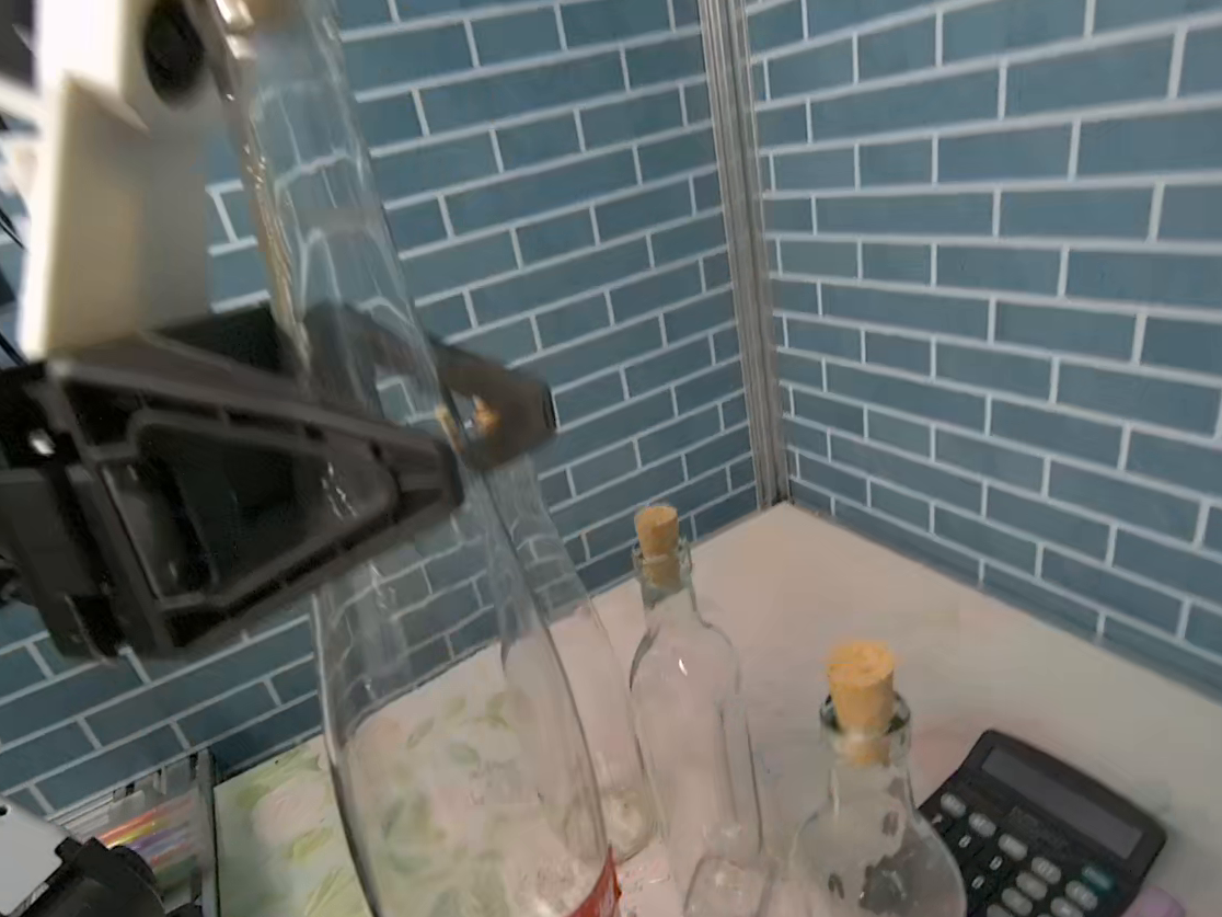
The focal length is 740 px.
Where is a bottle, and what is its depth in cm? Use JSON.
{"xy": [684, 672], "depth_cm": 40.5}
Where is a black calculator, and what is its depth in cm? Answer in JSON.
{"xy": [1057, 849], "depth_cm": 46.2}
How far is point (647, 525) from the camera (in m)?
0.37
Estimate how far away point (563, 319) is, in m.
0.81
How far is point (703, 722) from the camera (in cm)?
41.1
